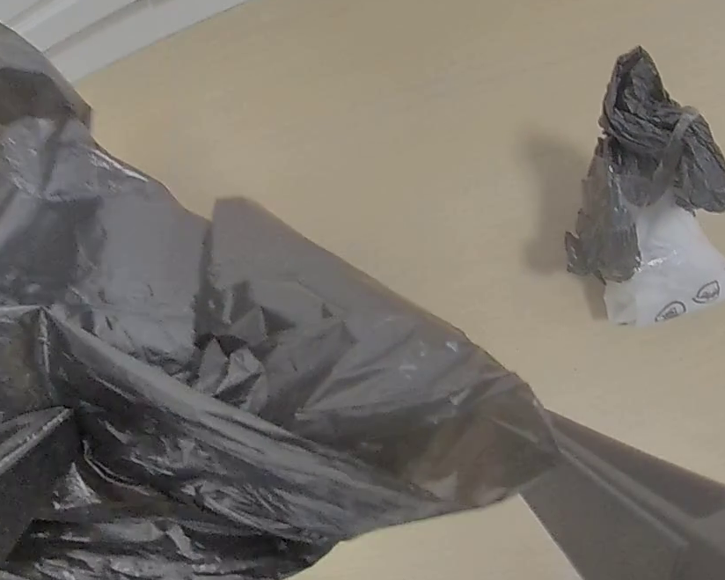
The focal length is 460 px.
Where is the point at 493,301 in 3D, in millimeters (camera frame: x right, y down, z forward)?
(107, 11, 380)

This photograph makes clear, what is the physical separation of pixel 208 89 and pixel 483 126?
343mm

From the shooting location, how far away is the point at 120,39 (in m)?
0.545

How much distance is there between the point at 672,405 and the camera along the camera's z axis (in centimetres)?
32.9

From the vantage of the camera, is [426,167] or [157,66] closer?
[426,167]

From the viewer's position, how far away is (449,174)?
417mm

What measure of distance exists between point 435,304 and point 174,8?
53.3 centimetres

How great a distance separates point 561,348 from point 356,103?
1.013ft

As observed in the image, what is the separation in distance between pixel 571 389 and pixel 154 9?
2.191ft

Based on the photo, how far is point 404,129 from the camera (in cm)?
43.9

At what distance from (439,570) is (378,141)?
14.89 inches

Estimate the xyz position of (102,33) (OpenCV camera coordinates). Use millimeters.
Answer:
(-376, -367, 524)

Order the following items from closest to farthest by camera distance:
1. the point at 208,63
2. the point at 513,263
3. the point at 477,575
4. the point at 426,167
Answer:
1. the point at 477,575
2. the point at 513,263
3. the point at 426,167
4. the point at 208,63

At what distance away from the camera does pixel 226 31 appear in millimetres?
545

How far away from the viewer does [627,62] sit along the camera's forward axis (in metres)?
0.232

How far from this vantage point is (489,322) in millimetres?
377

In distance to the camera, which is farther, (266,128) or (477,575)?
(266,128)

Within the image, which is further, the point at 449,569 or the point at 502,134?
the point at 502,134

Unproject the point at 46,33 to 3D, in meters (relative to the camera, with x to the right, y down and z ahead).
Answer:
(-0.454, -0.358, 0.488)

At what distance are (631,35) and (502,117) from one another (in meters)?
0.179

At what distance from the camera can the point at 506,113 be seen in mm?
420

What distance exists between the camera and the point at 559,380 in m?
0.354

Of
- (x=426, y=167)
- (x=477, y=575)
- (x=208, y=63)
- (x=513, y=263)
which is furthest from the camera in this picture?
(x=208, y=63)
